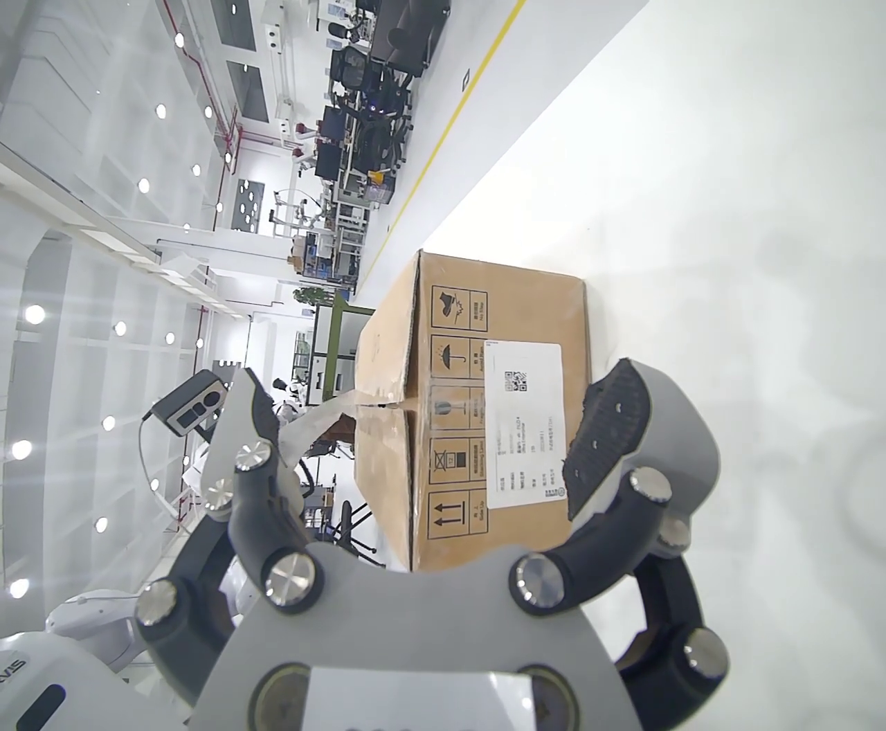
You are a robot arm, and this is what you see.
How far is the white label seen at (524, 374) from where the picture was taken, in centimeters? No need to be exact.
27 centimeters
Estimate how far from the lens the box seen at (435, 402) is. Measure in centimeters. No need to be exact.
24 centimeters
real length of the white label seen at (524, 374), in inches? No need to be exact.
5 inches
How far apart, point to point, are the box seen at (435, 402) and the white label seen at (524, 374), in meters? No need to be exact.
0.08 meters
